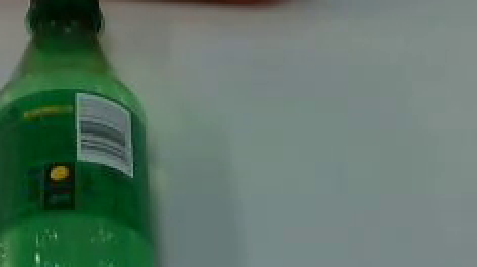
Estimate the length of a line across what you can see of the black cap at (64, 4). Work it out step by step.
Physical size ≈ 2.8 cm
Opposite edges: (31, 4), (100, 6)
Size in pixels = √((100 − 31)² + (6 − 4)²) = 69 px
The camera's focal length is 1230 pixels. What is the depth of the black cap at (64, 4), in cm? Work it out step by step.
Depth = focal length × physical size ÷ size in pixels = 1230 × 2.8 ÷ 69 = 49.9 cm
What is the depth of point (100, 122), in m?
0.454
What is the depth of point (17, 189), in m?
0.433
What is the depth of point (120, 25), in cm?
56.9
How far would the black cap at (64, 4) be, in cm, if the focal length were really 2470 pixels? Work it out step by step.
Depth = focal length × physical size ÷ size in pixels = 2470 × 2.8 ÷ 69 = 100.2 cm
